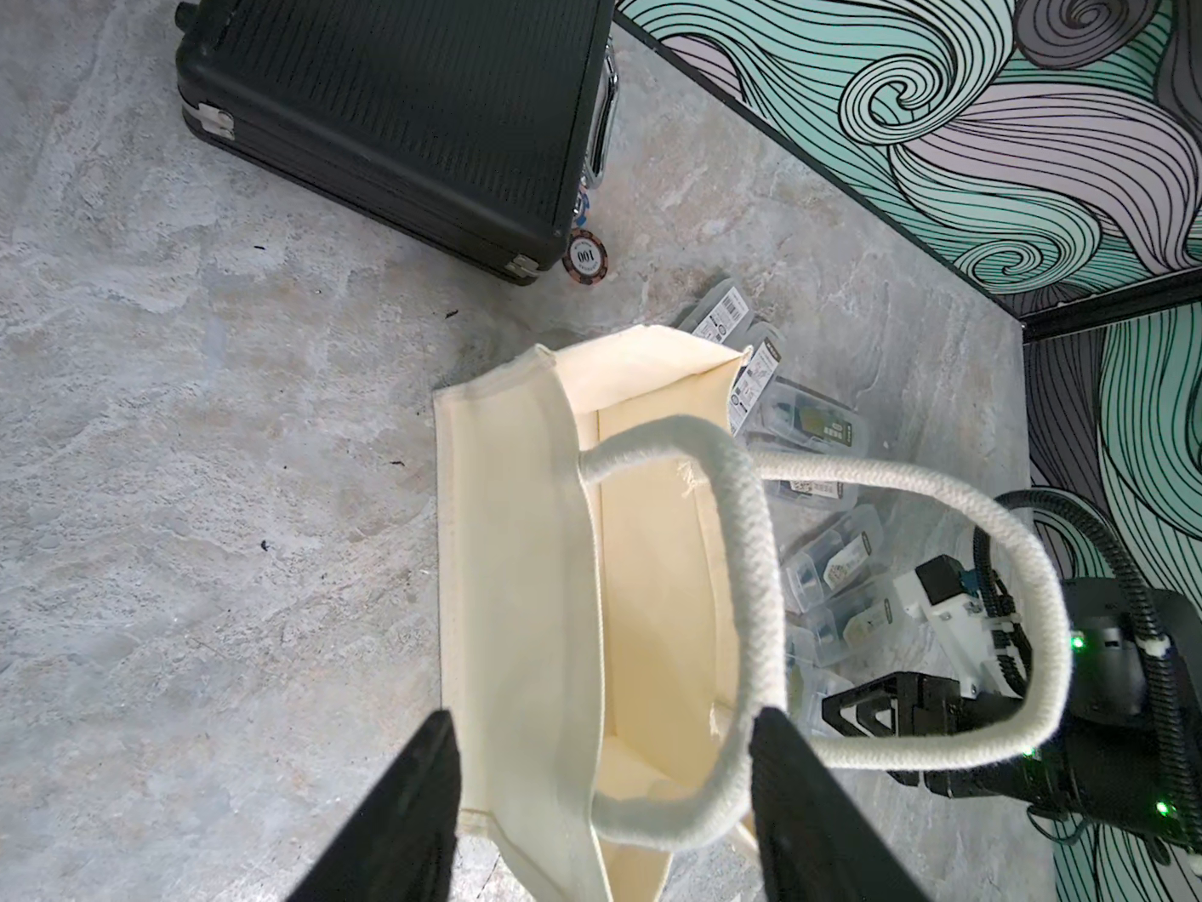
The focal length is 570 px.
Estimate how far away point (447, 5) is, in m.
0.348
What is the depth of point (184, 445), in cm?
28.4
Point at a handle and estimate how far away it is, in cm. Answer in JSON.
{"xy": [754, 585], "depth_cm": 13.9}
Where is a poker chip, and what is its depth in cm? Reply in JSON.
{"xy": [583, 258], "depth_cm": 43.8}
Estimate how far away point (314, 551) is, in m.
0.306
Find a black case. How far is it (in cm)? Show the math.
Position in the image: (396, 27)
Endpoints: (180, 11), (598, 88)
Size in the image = √((598 - 180)² + (88 - 11)²) = 425 px
Actual size ≈ 23.2 cm
Depth = focal length × actual size / size in the image = 570 × 23.2 / 425 = 31.1 cm
